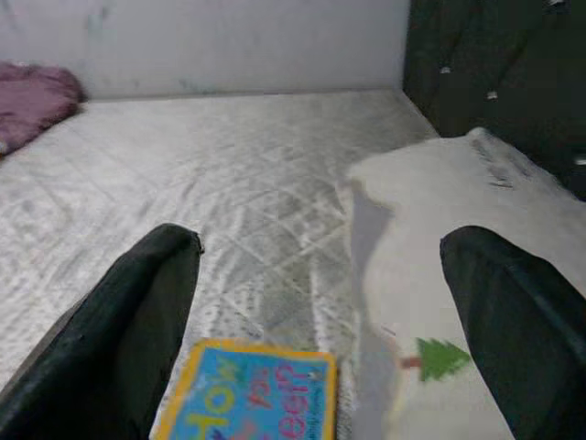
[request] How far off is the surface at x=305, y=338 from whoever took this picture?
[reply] 0.519 m
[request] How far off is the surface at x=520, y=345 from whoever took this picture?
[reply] 0.072 m
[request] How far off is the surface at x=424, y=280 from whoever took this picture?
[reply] 0.395 m
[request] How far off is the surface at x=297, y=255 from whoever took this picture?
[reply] 0.662 m
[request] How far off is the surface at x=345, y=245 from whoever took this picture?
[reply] 0.682 m
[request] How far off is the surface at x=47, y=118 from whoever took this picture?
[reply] 1.276 m
